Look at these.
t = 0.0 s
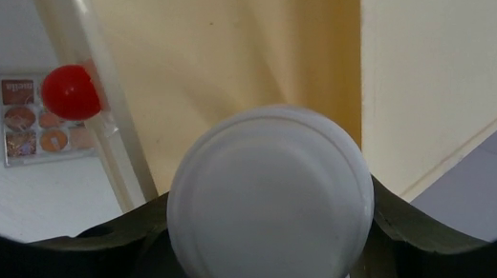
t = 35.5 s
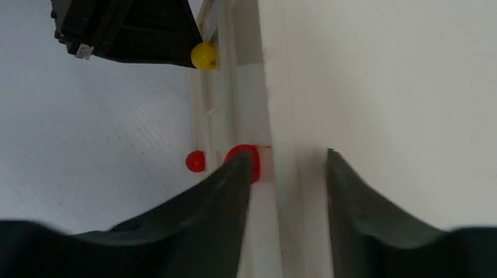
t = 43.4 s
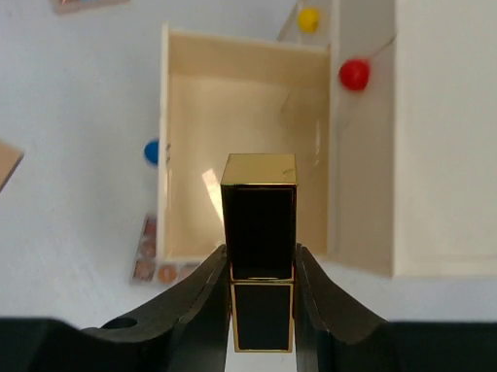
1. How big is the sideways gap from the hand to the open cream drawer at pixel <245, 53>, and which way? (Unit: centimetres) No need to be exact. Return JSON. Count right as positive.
{"right_cm": -2}
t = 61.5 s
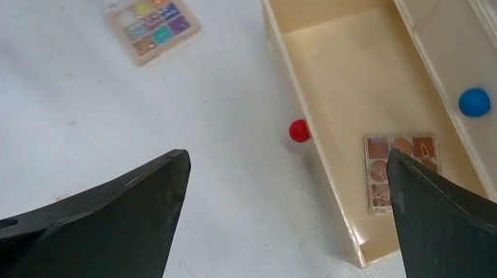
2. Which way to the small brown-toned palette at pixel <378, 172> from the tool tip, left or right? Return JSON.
{"value": "right"}
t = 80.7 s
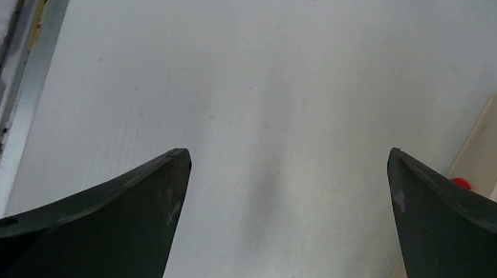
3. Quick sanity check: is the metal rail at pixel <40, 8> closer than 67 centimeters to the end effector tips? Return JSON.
{"value": true}
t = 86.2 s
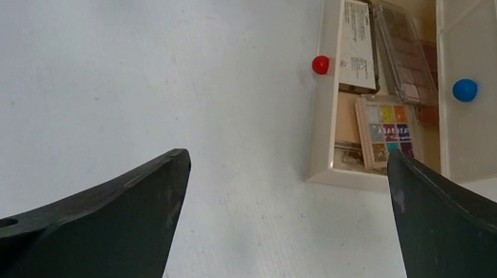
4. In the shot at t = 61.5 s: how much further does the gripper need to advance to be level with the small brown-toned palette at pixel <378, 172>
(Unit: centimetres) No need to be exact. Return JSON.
{"value_cm": 9}
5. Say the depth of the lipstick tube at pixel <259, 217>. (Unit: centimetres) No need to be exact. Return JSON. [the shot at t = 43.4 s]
{"value_cm": 11}
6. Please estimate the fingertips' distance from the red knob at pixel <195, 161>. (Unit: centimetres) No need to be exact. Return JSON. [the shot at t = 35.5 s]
{"value_cm": 19}
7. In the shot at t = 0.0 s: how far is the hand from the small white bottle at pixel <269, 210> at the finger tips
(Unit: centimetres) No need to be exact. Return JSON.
{"value_cm": 8}
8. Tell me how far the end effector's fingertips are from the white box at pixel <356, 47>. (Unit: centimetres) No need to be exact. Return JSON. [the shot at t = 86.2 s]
{"value_cm": 27}
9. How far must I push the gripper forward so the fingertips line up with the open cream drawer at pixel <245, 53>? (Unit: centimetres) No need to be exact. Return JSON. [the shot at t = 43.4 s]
{"value_cm": 18}
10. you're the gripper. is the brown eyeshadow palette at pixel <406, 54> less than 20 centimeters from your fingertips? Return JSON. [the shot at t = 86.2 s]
{"value": false}
